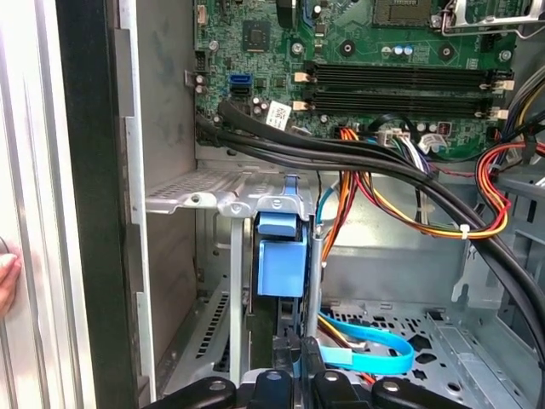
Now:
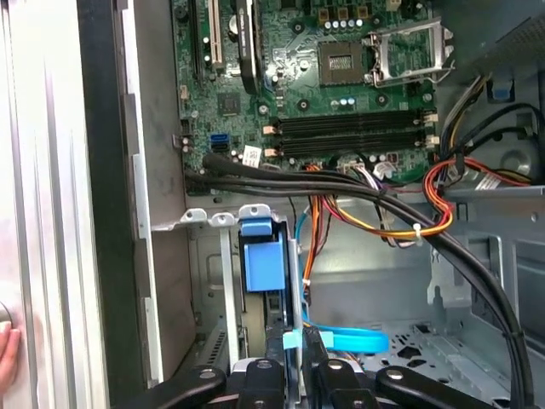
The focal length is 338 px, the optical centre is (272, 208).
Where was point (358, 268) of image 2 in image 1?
[378, 245]
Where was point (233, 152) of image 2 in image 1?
[256, 100]
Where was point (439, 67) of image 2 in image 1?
[535, 18]
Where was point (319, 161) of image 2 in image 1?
[356, 122]
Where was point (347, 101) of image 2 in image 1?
[402, 50]
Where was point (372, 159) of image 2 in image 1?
[420, 128]
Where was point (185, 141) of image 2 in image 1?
[199, 79]
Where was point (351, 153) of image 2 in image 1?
[396, 119]
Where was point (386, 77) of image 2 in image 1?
[458, 23]
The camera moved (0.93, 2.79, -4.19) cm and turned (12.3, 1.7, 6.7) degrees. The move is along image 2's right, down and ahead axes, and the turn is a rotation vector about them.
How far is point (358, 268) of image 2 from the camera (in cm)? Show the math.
Same point in image 1: (378, 245)
Lens distortion: small
With the camera's turn undone = (378, 245) rotated by (-12.3, -1.7, -6.7) degrees = (380, 308)
Disparity in y = 308 - 268 = 40 px
Pixels from centre = 308 - 208 = 100 px
Depth = (focal length * move down - pixels from centre * move ahead) / disparity = (338 * 2.79 - 100 * (-4.19)) / 40 = (943.02 - (-419)) / 40 = 1362.02 / 40 = 34.1 cm
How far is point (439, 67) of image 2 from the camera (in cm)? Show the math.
Same point in image 1: (535, 18)
Lens distortion: small
With the camera's turn undone = (535, 18) rotated by (-12.3, -1.7, -6.7) degrees = (478, 82)
Disparity in x = 478 - 439 = 39 px
Pixels from centre = 478 - 272 = 206 px
Depth = (focal length * move right - pixels from centre * move ahead) / disparity = (338 * 0.93 - 206 * (-4.19)) / 39 = (314.34 - (-863.14)) / 39 = 1177.48 / 39 = 30.2 cm
